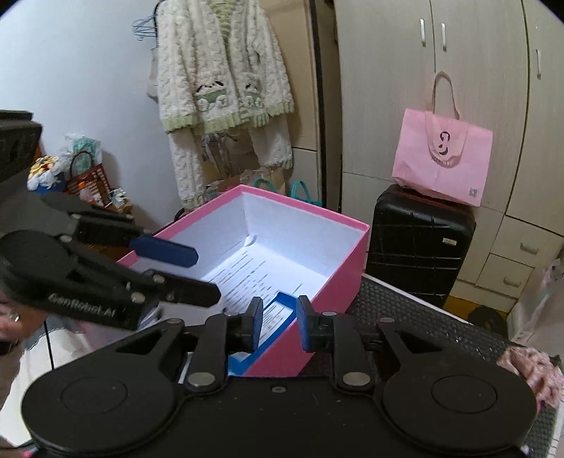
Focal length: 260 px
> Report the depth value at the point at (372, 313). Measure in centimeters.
Estimated at 32.0 cm.
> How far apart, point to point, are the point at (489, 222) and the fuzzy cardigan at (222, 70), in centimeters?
My estimate is 116.2 cm.
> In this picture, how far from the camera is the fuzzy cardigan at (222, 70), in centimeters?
79.8 cm, roughly.
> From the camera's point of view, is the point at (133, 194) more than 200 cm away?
no
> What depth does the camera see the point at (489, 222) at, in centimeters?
The point at (489, 222) sits about 77.4 cm away.
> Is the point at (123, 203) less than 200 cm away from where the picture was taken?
yes
